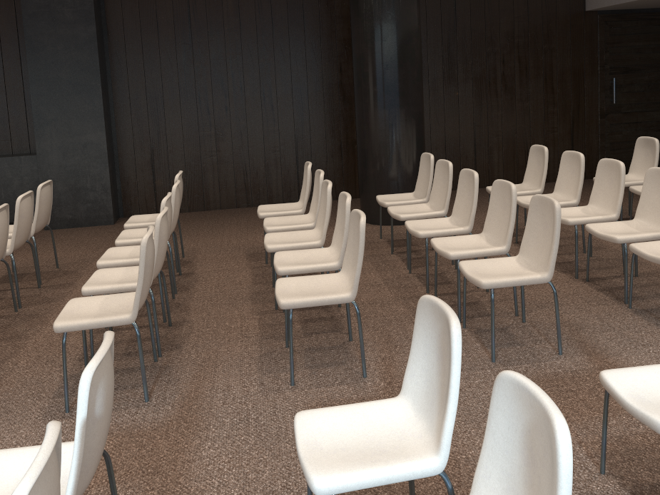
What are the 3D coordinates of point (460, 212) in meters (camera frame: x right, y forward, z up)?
(1.08, 5.22, 0.29)

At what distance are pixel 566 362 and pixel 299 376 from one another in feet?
5.03

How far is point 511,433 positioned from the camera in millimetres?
1771

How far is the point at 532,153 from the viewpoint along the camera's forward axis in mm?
6484

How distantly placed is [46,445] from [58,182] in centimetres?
691

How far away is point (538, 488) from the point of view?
5.44 ft

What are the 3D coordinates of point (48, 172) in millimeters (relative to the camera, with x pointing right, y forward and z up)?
(-3497, 7683, 926)

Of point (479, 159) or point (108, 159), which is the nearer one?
point (108, 159)

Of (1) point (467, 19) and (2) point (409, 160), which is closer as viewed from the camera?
(2) point (409, 160)

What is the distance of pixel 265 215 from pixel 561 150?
5.25m

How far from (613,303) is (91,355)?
11.7ft

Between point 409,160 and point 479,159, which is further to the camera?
point 479,159

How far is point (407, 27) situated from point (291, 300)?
13.7 feet

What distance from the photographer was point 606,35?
345 inches

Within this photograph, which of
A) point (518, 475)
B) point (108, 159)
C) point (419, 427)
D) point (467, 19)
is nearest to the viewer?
point (518, 475)

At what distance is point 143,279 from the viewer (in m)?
3.46

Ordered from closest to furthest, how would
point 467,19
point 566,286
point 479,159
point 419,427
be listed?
point 419,427, point 566,286, point 467,19, point 479,159

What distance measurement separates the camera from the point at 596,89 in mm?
8933

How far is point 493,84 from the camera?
8675 mm

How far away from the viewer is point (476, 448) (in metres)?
3.01

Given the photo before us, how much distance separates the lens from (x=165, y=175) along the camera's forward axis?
8.30 meters

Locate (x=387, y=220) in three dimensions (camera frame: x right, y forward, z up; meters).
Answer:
(0.65, 7.13, 0.31)

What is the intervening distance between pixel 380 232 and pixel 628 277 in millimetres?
2409
